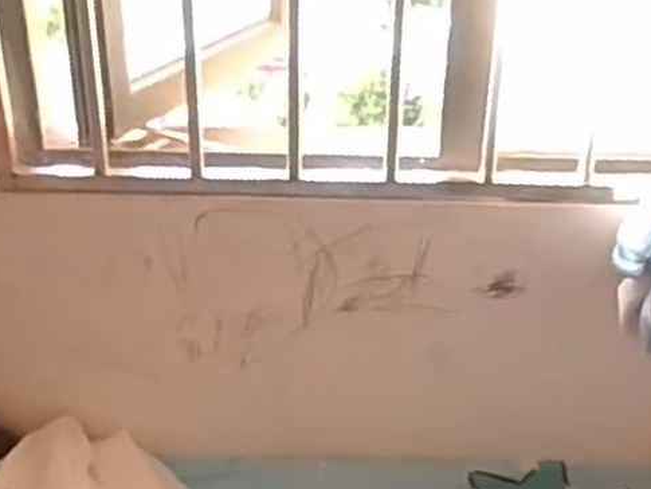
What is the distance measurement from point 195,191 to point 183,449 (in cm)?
41.3

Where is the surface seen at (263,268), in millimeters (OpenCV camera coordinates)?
(-83, 32, 1285)

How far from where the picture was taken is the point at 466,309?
4.253ft

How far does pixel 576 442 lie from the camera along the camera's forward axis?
137.4 centimetres

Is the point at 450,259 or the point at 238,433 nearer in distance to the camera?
the point at 450,259

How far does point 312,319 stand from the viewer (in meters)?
1.318

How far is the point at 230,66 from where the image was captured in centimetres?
124.5

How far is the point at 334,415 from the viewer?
1.381 meters

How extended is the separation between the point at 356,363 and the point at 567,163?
0.394m

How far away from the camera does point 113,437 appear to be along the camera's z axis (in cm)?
139.5

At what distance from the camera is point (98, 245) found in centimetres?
129.0

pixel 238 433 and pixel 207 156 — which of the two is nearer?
pixel 207 156

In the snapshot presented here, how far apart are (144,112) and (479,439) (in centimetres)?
68.2

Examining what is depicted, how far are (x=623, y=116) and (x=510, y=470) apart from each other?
1.720 feet

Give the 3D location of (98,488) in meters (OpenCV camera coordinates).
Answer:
(-0.318, 0.342, 1.326)

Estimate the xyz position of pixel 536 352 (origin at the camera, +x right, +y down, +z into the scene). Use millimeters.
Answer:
(287, 148, 1313)

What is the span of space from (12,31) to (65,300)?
36.7cm

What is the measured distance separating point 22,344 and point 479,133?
2.312 feet

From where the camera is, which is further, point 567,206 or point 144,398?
point 144,398

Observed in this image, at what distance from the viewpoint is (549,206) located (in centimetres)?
123.6

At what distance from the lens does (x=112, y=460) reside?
4.500 feet
